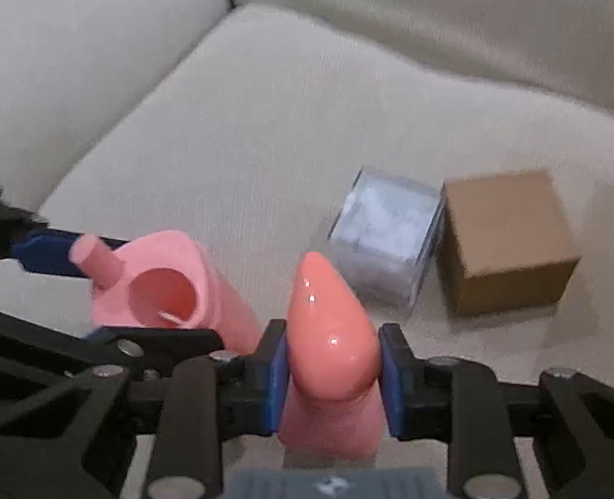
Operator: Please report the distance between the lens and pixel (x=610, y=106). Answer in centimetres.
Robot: 34.1
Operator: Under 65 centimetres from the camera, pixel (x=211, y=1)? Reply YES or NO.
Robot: YES
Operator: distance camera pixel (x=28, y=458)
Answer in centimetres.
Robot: 6.0
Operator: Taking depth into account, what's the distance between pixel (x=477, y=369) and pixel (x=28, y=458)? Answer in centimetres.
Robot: 7.8
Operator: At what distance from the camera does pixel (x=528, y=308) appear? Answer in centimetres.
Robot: 25.9
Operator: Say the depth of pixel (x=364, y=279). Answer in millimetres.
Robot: 272
